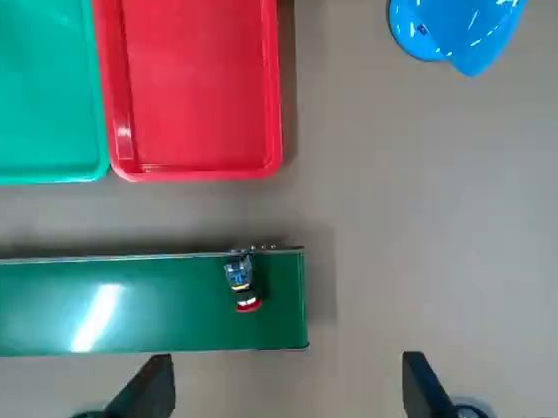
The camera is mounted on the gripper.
(1) How far ahead of the fingertips, along the gripper's axis, is the blue lamp?
Solution: 161 millimeters
(2) To center the blue lamp on the gripper's axis, what sideways and vertical motion is required?
Solution: right by 120 millimeters and up by 188 millimeters
